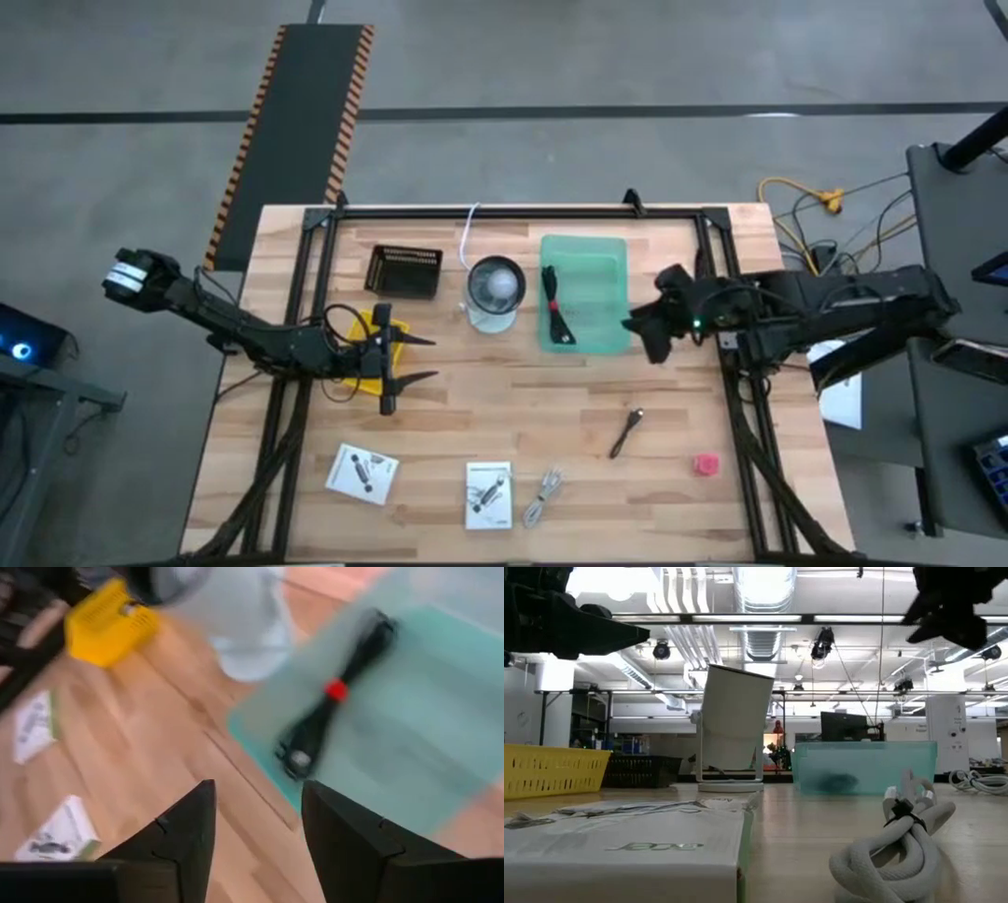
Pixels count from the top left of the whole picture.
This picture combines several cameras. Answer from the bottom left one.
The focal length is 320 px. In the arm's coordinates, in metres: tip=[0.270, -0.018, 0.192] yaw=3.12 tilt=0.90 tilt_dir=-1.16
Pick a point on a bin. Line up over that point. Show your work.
Bin: at (432, 734)
Where the gripper would land: (359, 853)
Gap right in the image ≈ 0.077 m
Gap up in the image ≈ 0.097 m
Image right, in the arm's axes = (cos(yaw), sin(yaw)) = (cos(3.12), sin(3.12)) = (-1.000, 0.022)
Image up, in the arm's axes = (-sin(yaw), cos(yaw)) = (-0.022, -1.000)
Move = gap right × image right + gap up × image up = 0.077 × (-1.000, 0.022) + 0.097 × (-0.022, -1.000) = (-0.079, -0.095) m
Goal = tip + move = (0.270, -0.018) + (-0.079, -0.095) = (0.191, -0.113) m
Distance to move = √((-0.079)² + (-0.095)²) = 0.124 m
Lined up before the move (within 0.02 m)? 0.124 ≥ 0.02, so no
